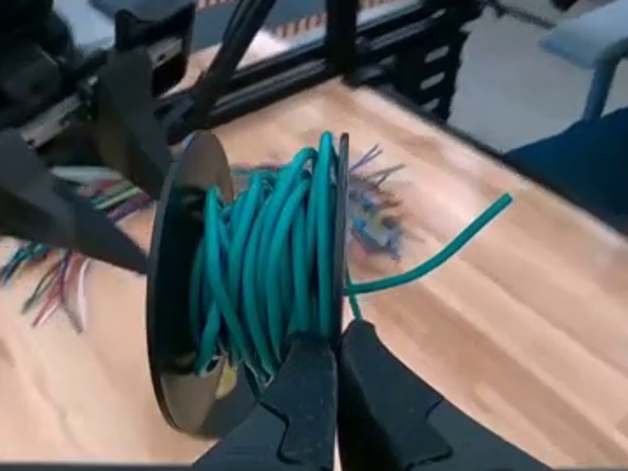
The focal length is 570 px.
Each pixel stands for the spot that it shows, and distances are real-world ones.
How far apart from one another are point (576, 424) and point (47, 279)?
44.1 cm

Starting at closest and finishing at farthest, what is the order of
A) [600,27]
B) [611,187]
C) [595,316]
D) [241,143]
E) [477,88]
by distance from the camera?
[595,316]
[241,143]
[611,187]
[600,27]
[477,88]

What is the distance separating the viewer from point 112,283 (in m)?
0.49

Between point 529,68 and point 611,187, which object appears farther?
point 529,68

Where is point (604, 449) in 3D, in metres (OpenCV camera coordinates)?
(0.198, 0.146, 0.389)

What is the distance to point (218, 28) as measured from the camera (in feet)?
7.62

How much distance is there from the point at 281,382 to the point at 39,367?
1.369ft

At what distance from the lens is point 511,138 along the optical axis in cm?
192.6

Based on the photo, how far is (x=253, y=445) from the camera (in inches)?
2.41

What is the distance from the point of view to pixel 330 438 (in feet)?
0.21

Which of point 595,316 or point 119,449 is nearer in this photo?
point 119,449

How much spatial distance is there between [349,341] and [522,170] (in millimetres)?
568

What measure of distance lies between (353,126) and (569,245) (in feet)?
0.90

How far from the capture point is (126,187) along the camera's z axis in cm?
56.5

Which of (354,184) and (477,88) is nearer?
(354,184)

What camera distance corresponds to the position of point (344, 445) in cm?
8.8

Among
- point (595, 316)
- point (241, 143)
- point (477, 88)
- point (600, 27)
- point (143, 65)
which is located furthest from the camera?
point (477, 88)

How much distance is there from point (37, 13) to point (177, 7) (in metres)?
0.07

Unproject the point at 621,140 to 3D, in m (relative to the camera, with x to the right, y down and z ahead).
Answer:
(0.440, -0.136, 0.837)

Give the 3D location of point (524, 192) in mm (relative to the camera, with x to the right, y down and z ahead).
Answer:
(213, -43, 589)

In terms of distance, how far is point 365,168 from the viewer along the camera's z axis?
0.62 metres

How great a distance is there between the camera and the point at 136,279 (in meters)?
0.50

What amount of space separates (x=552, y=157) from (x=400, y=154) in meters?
0.30
